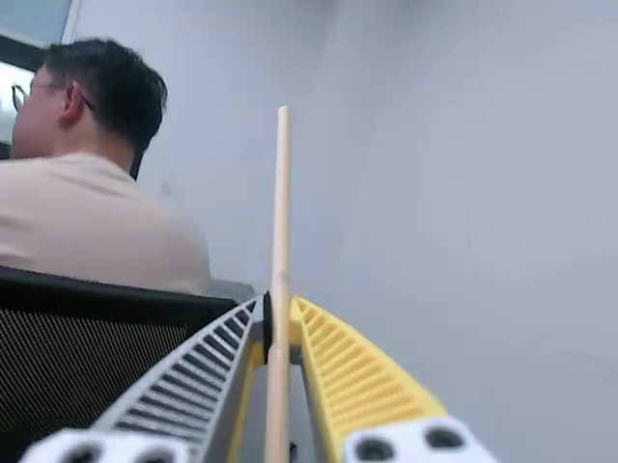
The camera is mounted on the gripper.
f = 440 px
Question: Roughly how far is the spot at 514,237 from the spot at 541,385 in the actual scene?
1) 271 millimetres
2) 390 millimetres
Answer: 1) 271 millimetres

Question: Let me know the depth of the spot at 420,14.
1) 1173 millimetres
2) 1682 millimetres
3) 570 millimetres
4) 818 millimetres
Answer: 1) 1173 millimetres

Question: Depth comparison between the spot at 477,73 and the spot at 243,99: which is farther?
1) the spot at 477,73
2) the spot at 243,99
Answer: 2) the spot at 243,99

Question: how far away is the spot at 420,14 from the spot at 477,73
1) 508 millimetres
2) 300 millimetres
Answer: 2) 300 millimetres

